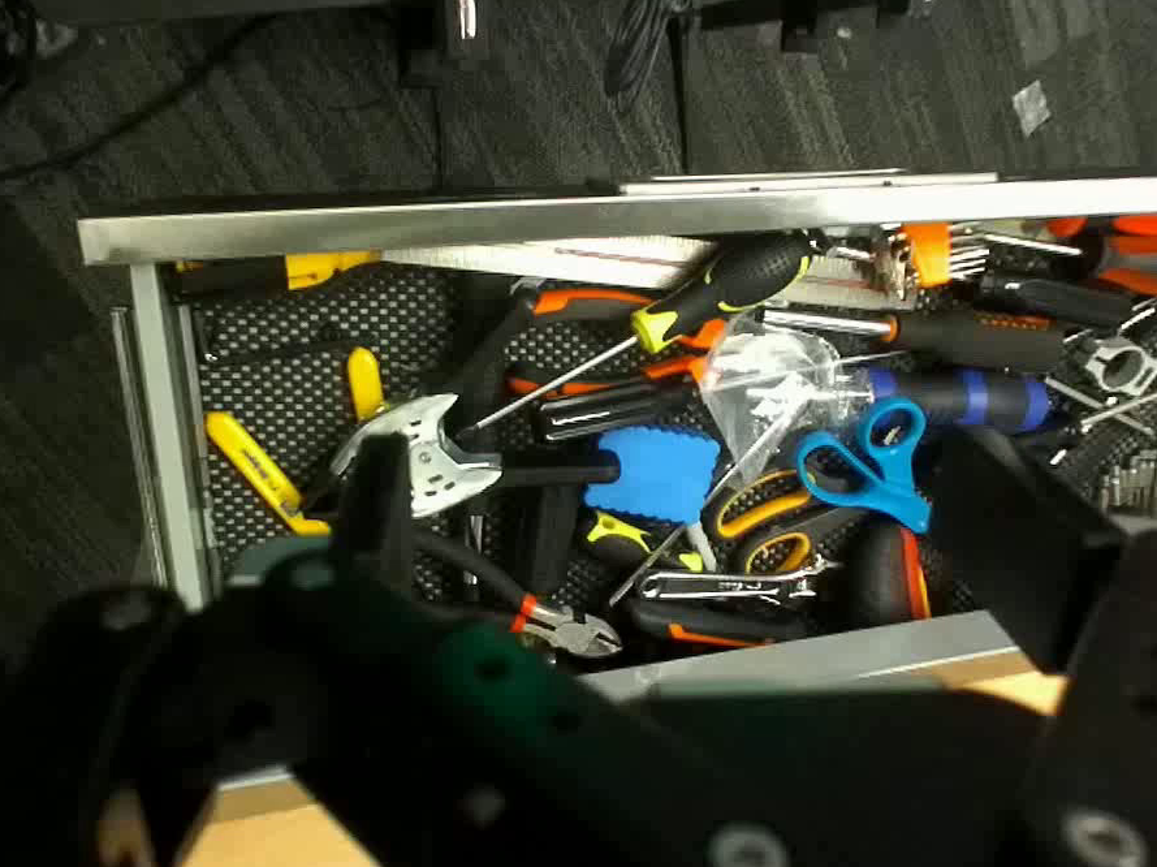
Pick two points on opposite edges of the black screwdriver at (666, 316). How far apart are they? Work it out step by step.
Real size ≈ 20.1 cm
Opposite edges: (457, 437), (811, 234)
Size in pixels = √((811 - 457)² + (437 - 234)²) = 408 px
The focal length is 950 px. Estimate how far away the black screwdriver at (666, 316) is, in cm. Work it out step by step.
Distance = focal length × real size / size in pixels = 950 × 20.1 / 408 = 46.8 cm
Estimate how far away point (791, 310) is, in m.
0.504
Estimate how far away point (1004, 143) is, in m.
1.449
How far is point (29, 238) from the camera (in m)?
1.120
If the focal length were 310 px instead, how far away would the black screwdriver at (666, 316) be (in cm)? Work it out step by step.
Distance = focal length × real size / size in pixels = 310 × 20.1 / 408 = 15.3 cm
